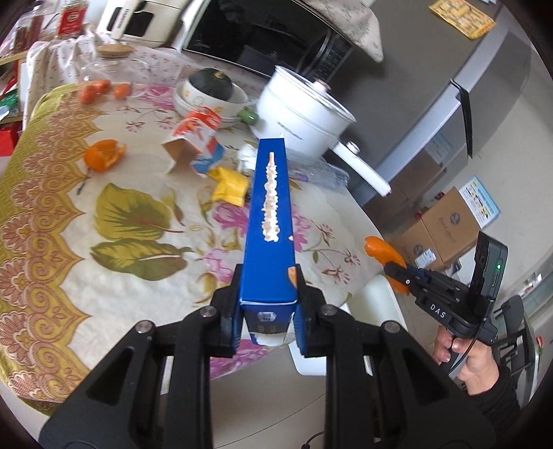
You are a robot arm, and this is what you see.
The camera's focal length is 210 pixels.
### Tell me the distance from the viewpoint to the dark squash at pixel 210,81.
35.2 centimetres.

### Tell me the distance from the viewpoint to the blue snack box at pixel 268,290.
8.8 centimetres.

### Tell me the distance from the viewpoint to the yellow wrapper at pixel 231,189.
26.0 centimetres.

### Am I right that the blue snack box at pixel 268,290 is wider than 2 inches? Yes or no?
No.

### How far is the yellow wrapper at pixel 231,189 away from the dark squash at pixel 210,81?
26.3 centimetres.

